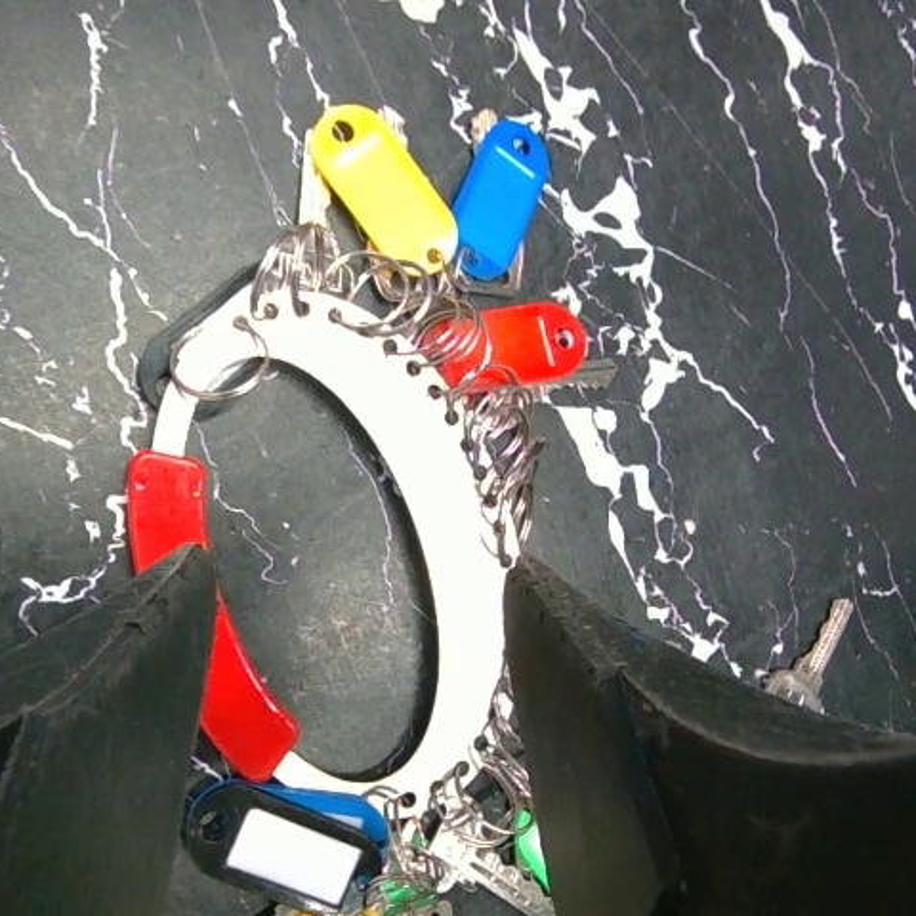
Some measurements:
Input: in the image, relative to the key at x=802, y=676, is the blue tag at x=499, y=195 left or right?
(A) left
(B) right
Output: (A) left
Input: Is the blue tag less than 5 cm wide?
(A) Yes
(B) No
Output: (A) Yes
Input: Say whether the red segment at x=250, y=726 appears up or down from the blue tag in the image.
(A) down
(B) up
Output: (A) down
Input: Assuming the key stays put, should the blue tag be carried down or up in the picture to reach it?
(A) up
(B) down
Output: (B) down
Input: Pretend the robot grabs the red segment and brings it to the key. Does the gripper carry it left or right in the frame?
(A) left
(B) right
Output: (B) right
